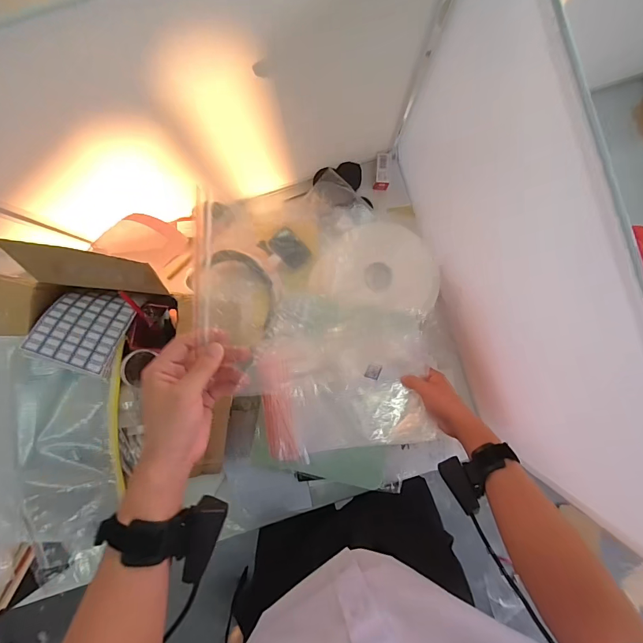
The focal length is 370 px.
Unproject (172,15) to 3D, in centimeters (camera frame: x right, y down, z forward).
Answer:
(-13.6, -27.9, 34.0)

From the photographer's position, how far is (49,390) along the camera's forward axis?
56.4 cm

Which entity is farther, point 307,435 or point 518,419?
point 307,435

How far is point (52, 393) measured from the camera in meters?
0.564

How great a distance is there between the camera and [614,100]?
70.2cm

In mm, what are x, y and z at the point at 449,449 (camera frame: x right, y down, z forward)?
(231, 231, 672)

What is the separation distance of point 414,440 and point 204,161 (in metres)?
0.537

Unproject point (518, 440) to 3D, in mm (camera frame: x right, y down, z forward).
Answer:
(294, 178, 558)

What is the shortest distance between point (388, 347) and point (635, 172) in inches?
24.51

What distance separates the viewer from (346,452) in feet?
2.213

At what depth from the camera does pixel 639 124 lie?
717 mm

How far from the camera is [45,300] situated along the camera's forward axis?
56.5cm

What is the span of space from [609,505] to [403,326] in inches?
13.20

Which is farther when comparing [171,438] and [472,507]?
[472,507]

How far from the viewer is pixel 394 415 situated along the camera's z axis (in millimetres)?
614

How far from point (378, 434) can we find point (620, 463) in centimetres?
32.3

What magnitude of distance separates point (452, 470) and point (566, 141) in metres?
0.411

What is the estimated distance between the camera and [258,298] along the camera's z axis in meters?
0.700

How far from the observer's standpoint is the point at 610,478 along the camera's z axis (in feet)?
1.221

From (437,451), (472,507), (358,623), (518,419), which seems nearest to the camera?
(358,623)

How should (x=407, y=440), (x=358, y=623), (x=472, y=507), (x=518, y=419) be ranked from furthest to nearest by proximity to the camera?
1. (x=407, y=440)
2. (x=518, y=419)
3. (x=472, y=507)
4. (x=358, y=623)

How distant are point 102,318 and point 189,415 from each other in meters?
0.327

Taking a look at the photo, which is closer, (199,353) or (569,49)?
(569,49)
